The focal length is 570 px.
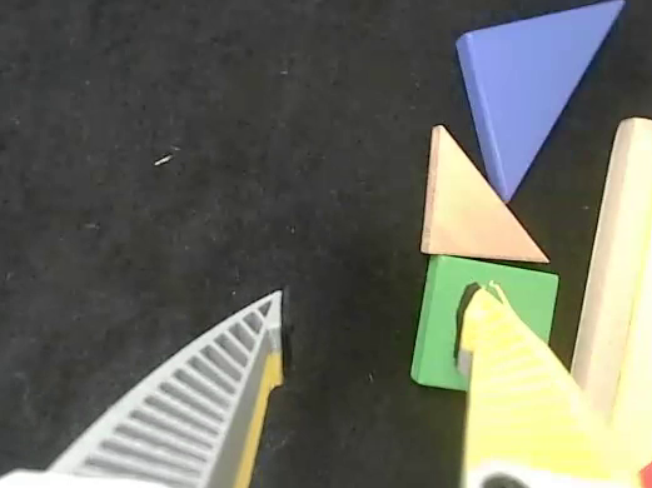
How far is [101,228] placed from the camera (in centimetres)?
14.9

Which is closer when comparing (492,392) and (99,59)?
(492,392)

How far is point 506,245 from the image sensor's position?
0.157 meters

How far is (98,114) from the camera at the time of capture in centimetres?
14.8

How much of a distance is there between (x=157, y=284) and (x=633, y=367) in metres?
0.134

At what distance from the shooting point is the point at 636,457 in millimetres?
165

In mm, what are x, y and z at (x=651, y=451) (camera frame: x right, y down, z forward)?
(92, 59, 166)

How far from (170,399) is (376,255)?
79 mm

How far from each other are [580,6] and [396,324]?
0.104m

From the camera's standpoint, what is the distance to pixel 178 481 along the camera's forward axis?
7.8 centimetres

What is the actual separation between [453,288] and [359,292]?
25 millimetres

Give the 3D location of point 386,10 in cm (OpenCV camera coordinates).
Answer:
(1.7, -6.4, 15.5)

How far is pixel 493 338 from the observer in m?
0.118

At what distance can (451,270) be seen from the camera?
153 millimetres

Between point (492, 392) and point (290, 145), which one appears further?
point (290, 145)

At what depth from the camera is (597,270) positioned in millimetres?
162

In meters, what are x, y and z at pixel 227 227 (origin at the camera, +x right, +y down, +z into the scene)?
(-0.027, -0.005, 0.153)

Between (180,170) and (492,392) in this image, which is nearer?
(492,392)

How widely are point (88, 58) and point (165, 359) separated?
0.269 ft

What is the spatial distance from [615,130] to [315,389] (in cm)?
11.2

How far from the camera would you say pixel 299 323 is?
157 mm
